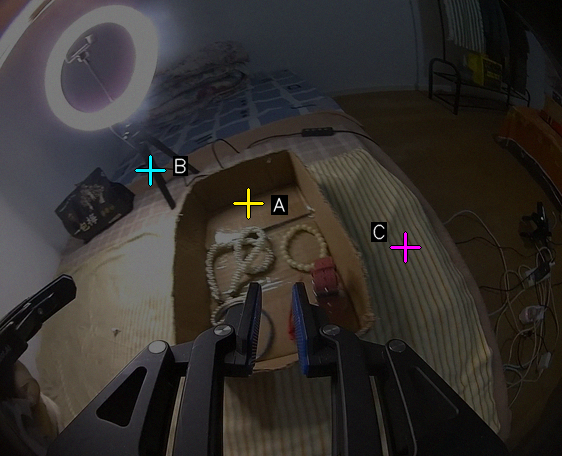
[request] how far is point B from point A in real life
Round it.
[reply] 23cm
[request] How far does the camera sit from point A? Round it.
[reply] 33cm
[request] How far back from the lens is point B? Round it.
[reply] 37cm
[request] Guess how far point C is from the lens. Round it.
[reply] 22cm
